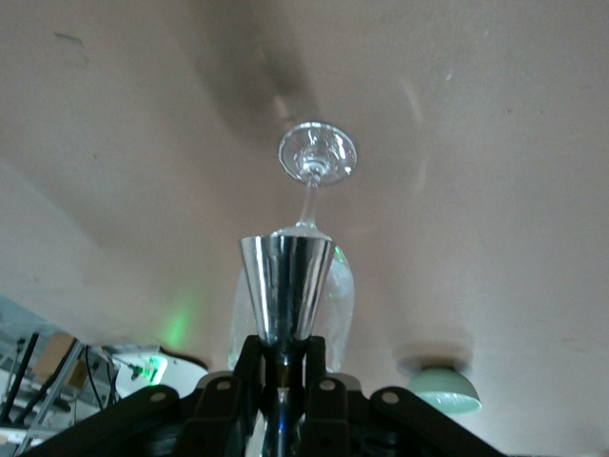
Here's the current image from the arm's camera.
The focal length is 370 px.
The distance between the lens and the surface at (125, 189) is 40 centimeters.
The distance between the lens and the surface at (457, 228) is 38 centimeters.
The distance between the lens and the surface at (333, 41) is 25 centimeters.
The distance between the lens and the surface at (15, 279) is 60 centimeters.
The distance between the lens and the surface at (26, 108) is 33 centimeters.
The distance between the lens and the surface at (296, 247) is 14 centimeters.
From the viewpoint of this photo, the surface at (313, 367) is 13 centimeters away.
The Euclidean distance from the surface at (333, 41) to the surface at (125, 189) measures 27 centimeters.
